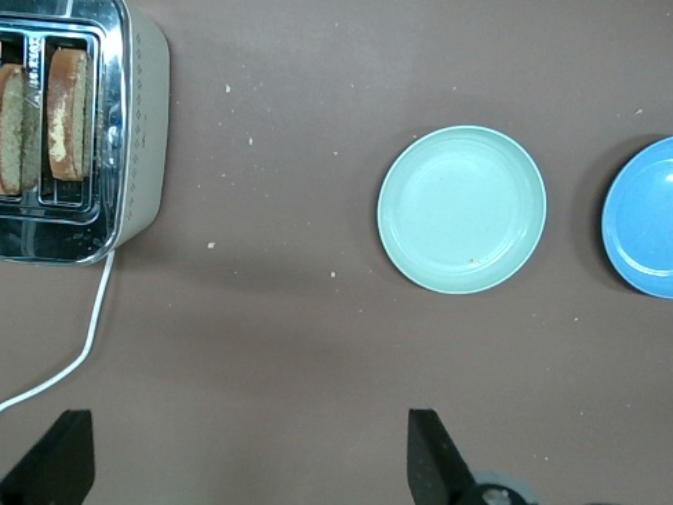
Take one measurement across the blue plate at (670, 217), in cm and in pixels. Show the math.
Actual span ≈ 18.7 cm
Opposite edges: (661, 140), (661, 297)
Span in the image = 297 − 140 = 157 px
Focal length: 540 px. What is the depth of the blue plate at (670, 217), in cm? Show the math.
Distance from the camera = focal length × actual span ÷ span in the image = 540 × 18.7 ÷ 157 = 64.3 cm
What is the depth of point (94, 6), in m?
0.43
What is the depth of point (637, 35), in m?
0.61
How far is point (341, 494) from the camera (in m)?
0.69
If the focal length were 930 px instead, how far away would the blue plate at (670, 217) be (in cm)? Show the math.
Distance from the camera = focal length × actual span ÷ span in the image = 930 × 18.7 ÷ 157 = 110.8 cm
